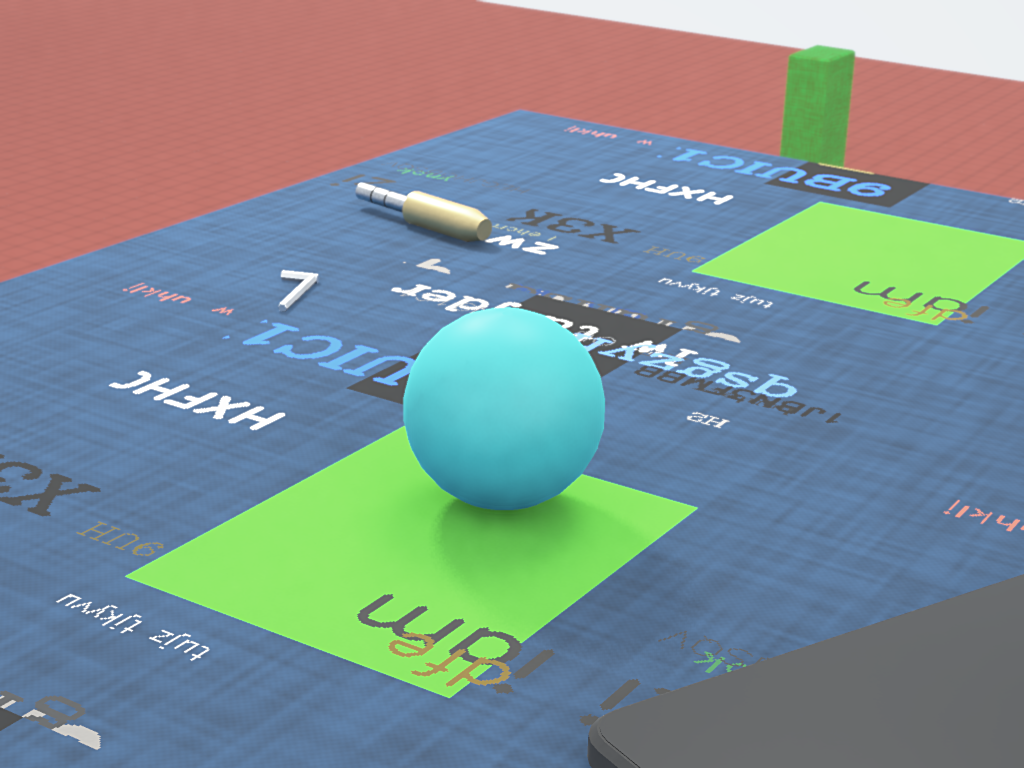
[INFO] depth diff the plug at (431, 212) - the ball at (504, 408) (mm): 238
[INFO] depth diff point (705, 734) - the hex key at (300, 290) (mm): -250
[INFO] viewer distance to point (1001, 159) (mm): 4176
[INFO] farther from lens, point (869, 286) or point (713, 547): point (869, 286)
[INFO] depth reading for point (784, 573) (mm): 429
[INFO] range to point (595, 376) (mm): 444
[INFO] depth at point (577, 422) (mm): 434
